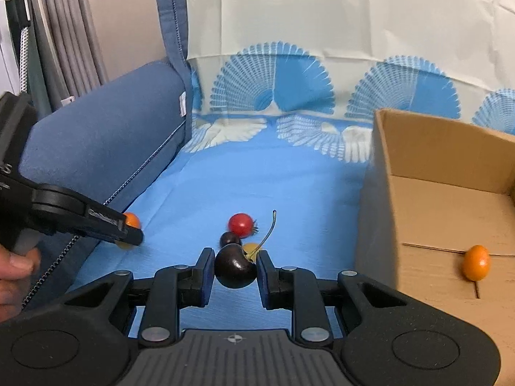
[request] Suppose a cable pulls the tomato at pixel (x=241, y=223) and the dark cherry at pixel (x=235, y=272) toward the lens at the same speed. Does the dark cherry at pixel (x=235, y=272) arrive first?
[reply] yes
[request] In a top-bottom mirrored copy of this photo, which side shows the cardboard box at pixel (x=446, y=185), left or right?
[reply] right
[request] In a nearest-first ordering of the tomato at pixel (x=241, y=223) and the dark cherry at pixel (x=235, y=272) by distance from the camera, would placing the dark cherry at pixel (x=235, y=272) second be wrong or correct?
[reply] wrong
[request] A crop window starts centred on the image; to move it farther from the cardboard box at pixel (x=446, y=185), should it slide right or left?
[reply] left
